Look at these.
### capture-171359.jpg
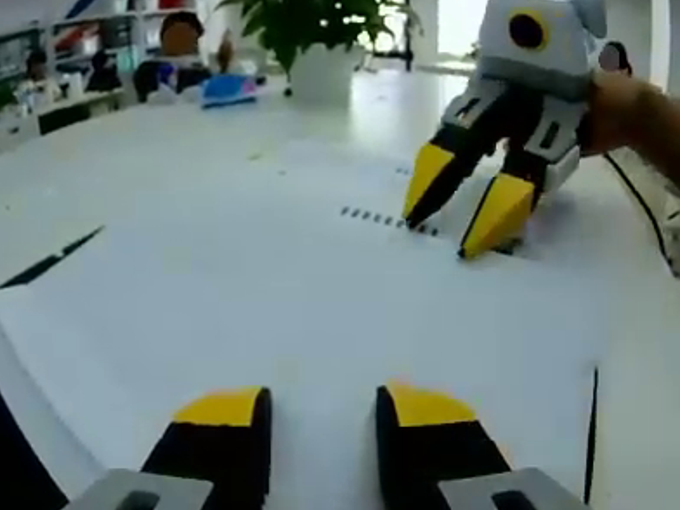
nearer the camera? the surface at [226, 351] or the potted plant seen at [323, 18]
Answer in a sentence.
Between the surface at [226, 351] and the potted plant seen at [323, 18], the one closer to the camera is the surface at [226, 351].
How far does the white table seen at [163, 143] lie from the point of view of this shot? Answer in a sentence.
The distance between the lens and the white table seen at [163, 143] is 46.6 cm.
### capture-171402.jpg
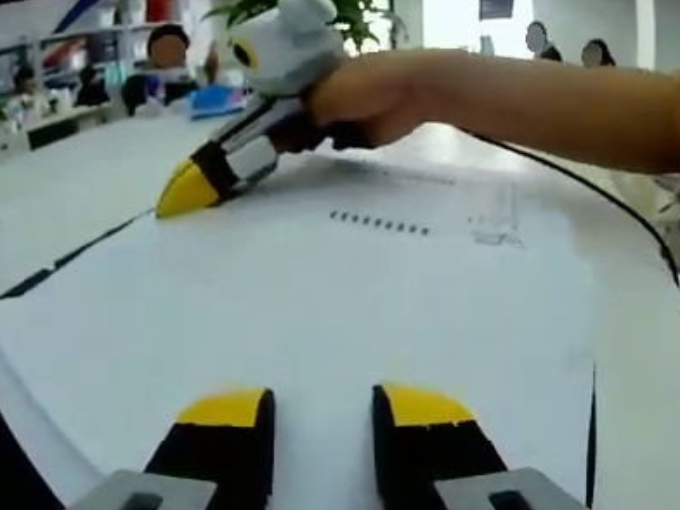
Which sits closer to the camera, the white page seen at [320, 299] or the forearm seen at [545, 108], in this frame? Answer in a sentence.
The white page seen at [320, 299] and the forearm seen at [545, 108] differ in depth, and the closer of them is the white page.
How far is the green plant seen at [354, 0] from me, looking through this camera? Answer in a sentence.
The estimated depth of the green plant seen at [354, 0] from the camera is 58.6 cm.
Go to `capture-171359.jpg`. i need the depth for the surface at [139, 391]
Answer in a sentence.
The distance from the camera to the surface at [139, 391] comes out to 12.0 cm.
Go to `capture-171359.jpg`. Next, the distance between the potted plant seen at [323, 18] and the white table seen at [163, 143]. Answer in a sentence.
The white table seen at [163, 143] lies at a distance from the potted plant seen at [323, 18] of about 39.6 cm.
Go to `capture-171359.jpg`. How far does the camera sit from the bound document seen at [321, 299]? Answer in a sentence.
Looking through the camera, the bound document seen at [321, 299] is about 17.2 cm away.
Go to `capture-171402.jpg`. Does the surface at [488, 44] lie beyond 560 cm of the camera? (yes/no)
No.
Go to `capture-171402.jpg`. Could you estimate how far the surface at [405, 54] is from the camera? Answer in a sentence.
From the look of it, the surface at [405, 54] is 23.9 cm from the camera.
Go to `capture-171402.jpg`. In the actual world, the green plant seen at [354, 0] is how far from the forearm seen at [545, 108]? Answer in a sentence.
The green plant seen at [354, 0] and the forearm seen at [545, 108] sit about 53.6 cm from each other.
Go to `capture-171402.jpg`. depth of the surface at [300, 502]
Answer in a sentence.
From the lens, the surface at [300, 502] is about 8.9 cm away.
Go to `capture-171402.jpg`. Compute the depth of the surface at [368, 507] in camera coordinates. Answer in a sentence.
The surface at [368, 507] appears at a camera distance of 8.7 cm.
